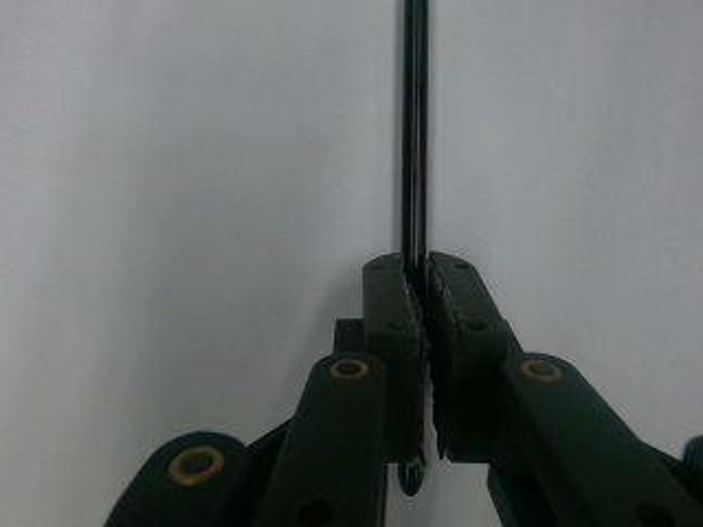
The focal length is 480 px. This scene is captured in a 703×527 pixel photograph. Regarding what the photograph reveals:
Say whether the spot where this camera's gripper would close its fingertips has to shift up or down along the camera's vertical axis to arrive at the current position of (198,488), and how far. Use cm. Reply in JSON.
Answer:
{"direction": "down", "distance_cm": 1.7}

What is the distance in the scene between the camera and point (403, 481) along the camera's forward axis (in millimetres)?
96

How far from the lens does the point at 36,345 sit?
125mm

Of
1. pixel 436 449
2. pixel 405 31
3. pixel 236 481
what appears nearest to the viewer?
pixel 236 481

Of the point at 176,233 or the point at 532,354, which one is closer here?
the point at 532,354

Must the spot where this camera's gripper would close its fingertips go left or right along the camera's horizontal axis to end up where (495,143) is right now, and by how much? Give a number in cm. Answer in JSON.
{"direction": "right", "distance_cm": 2.0}

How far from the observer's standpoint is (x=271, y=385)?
0.385 feet

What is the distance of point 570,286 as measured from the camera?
0.362 ft

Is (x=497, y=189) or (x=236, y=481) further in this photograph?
(x=497, y=189)

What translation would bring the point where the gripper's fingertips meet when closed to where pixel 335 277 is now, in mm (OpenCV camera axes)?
(-19, -4, 4)

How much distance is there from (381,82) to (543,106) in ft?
0.13

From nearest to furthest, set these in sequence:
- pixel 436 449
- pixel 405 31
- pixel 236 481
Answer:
1. pixel 236 481
2. pixel 436 449
3. pixel 405 31

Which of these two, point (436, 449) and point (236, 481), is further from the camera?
point (436, 449)

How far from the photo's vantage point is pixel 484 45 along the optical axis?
115 mm

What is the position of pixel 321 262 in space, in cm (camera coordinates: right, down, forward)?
(-0.7, 0.0, 11.7)

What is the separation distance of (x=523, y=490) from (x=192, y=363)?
84 millimetres

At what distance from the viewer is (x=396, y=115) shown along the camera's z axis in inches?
4.59

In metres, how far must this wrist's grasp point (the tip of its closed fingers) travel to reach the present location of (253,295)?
0.04

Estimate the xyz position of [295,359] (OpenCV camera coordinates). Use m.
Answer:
(-0.013, 0.023, 0.117)

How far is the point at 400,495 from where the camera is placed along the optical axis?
0.10m

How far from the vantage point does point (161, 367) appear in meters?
0.12

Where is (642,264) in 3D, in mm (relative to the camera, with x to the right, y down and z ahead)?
(69, 0, 109)

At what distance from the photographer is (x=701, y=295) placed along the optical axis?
0.352 feet

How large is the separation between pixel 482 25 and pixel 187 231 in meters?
0.09

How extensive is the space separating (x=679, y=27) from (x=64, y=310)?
0.548 feet

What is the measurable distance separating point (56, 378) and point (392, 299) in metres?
0.09
